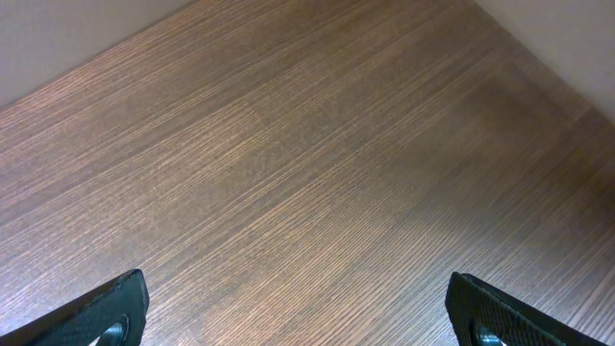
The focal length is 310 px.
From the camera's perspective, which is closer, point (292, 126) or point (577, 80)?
point (292, 126)

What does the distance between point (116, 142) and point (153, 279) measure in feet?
0.460

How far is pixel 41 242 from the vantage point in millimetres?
278

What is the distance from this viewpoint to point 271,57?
354 millimetres

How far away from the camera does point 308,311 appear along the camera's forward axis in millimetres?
278

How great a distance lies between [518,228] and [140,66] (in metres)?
0.433

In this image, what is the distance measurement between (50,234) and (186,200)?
123mm

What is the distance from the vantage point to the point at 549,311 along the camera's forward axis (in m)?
0.293

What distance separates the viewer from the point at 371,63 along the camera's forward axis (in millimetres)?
361

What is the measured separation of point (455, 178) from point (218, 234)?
0.248 m

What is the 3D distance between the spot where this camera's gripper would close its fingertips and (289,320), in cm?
20.5

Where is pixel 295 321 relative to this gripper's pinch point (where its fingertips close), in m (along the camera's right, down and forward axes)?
(-0.008, 0.098, 0.181)

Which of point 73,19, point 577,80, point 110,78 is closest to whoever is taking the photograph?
point 73,19

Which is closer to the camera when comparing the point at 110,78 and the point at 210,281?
the point at 210,281

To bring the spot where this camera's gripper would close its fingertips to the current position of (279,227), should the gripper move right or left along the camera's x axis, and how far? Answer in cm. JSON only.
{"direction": "left", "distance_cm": 2.4}

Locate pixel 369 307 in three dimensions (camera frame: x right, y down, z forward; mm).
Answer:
(59, 123, 283)

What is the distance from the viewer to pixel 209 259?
285mm

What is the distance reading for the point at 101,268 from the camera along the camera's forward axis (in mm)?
276

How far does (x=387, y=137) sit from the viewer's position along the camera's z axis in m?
0.335

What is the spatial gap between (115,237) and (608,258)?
0.483m

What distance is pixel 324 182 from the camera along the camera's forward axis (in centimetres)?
31.5

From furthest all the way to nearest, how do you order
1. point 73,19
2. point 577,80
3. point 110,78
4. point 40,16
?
point 577,80
point 110,78
point 73,19
point 40,16

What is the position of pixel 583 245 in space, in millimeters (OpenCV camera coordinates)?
(285, 75, 315)

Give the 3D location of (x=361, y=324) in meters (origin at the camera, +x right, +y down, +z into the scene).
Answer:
(0.051, 0.137, 0.278)

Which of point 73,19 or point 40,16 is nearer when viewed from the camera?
point 40,16

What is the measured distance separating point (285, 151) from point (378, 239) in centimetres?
12.7

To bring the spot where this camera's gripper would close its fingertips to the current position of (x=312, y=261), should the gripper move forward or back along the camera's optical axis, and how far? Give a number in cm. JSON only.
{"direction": "forward", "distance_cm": 19.7}
